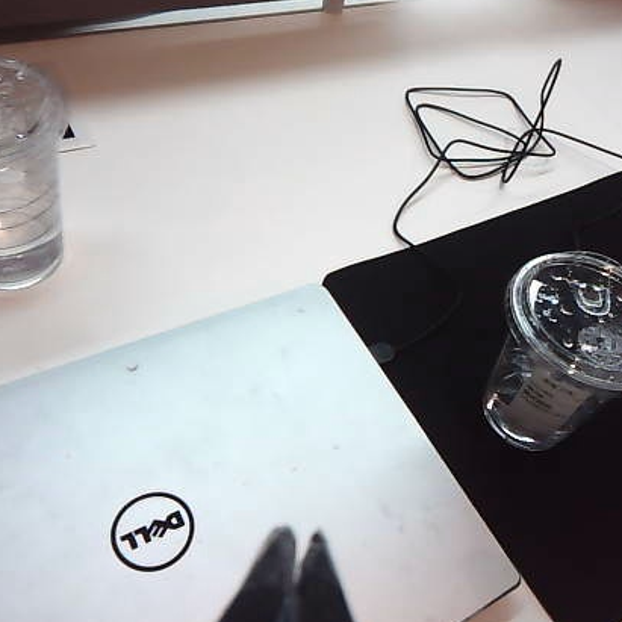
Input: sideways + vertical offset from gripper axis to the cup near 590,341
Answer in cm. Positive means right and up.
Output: 12.8, -12.9
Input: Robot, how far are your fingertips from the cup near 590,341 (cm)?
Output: 30.6
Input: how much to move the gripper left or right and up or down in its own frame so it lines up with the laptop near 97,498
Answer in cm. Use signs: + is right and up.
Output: -13.2, -19.2
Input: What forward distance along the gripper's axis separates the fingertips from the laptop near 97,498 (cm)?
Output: 19.2
